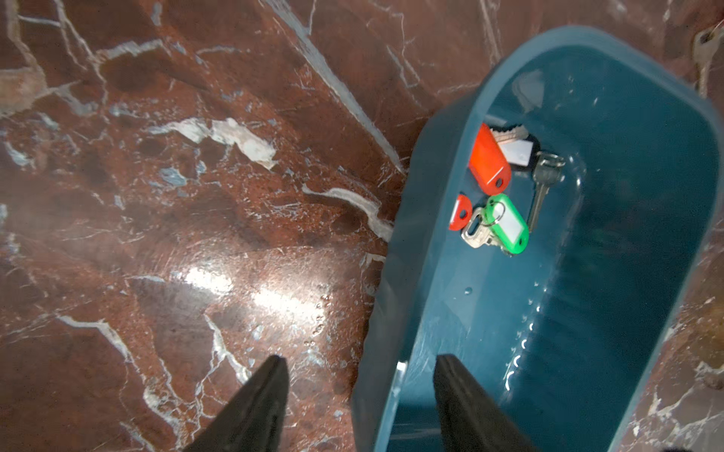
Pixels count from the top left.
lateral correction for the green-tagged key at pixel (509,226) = right
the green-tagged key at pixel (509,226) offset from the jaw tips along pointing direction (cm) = 9.2
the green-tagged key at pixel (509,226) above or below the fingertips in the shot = above
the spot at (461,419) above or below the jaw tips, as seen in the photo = below
